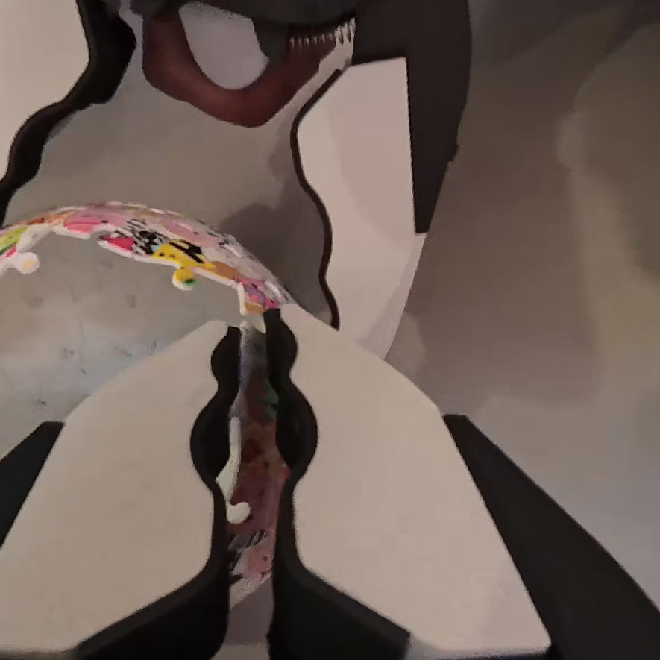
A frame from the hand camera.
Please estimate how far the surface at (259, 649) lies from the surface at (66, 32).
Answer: about 8.3 inches
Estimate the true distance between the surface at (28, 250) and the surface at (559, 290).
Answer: about 8.3 inches
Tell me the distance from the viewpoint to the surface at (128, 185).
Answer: about 11.3 inches
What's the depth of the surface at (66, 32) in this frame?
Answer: about 5.5 inches
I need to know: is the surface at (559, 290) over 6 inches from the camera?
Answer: yes
